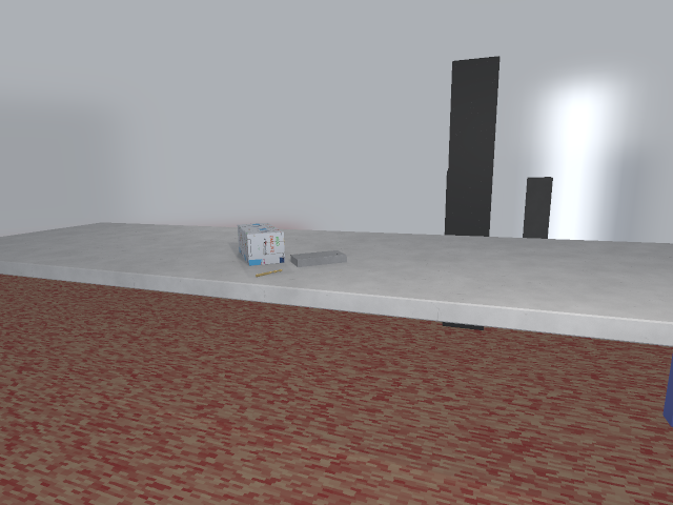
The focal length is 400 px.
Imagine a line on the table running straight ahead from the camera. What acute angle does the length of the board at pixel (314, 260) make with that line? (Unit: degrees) 69
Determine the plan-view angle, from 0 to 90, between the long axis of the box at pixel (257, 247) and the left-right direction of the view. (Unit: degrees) 70
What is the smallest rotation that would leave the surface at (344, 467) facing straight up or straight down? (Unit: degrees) 0
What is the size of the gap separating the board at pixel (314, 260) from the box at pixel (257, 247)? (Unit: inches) 0.5
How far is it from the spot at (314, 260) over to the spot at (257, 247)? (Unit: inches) 4.5
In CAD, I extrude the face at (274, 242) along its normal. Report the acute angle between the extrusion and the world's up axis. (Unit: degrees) 90
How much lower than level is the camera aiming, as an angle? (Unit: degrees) 12
